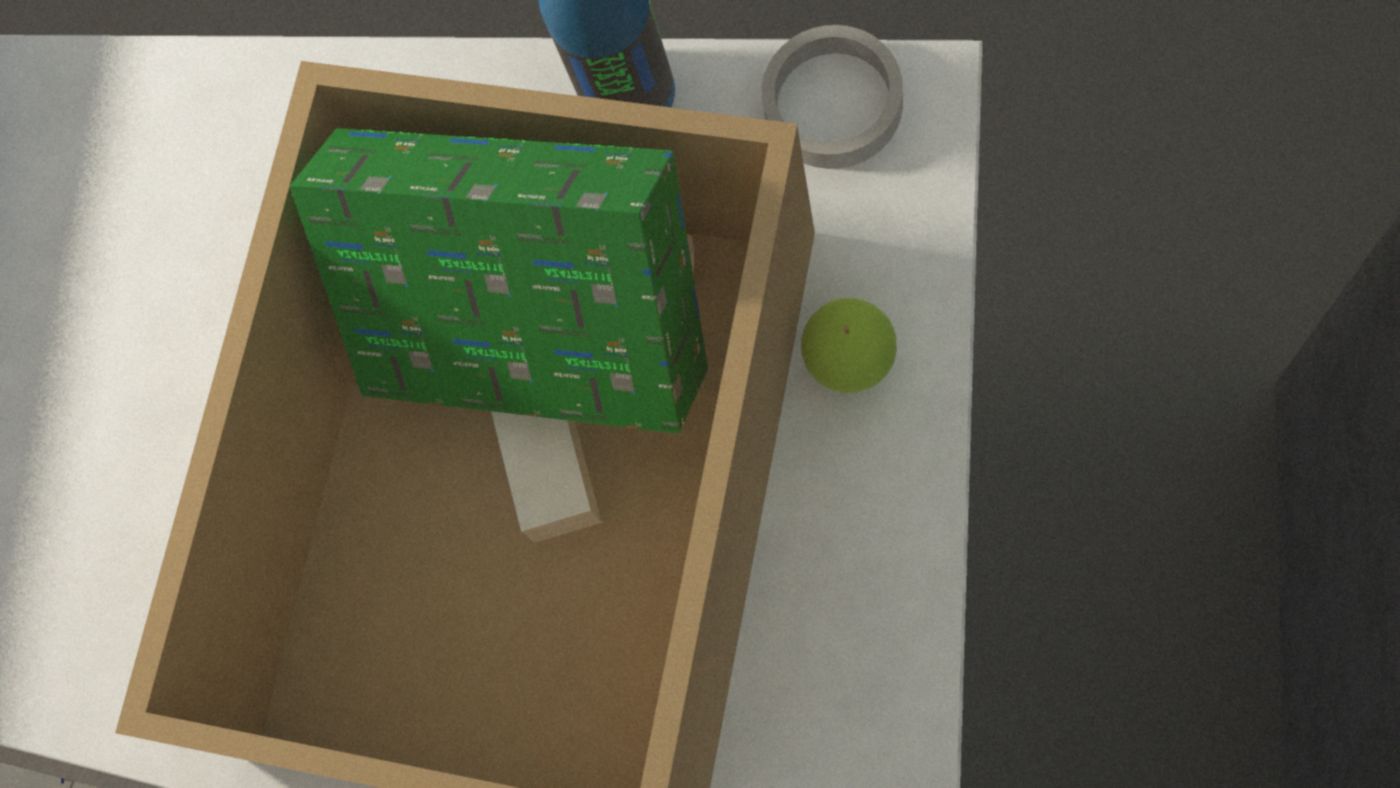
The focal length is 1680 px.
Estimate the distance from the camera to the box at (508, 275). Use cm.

94.7 centimeters.

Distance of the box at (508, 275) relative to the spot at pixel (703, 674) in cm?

24.7 centimeters.

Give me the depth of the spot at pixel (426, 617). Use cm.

107.1 centimeters.

